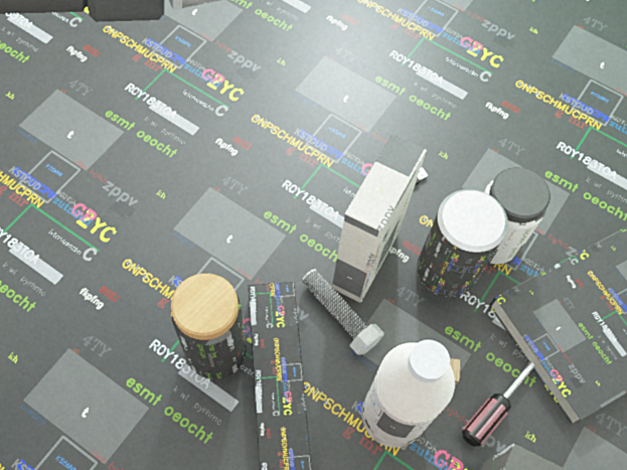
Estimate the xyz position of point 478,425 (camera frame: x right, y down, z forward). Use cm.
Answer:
(15.8, 18.3, 70.2)

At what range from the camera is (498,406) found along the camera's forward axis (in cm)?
71.1

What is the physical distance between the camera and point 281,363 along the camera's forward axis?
27.65 inches

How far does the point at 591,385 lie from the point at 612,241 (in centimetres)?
16.7

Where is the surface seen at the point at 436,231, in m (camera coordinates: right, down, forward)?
(0.117, -0.003, 0.699)

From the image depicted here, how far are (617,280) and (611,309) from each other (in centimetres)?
3.5

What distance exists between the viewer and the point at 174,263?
0.79m

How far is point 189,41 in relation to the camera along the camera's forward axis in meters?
0.92

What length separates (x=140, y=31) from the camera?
0.93 meters

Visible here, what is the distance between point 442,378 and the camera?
1.886 feet

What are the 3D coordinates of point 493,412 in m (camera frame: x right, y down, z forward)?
(0.174, 0.171, 0.708)

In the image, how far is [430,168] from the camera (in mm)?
854

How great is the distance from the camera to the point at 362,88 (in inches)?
35.47

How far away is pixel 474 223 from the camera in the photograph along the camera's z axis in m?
0.69
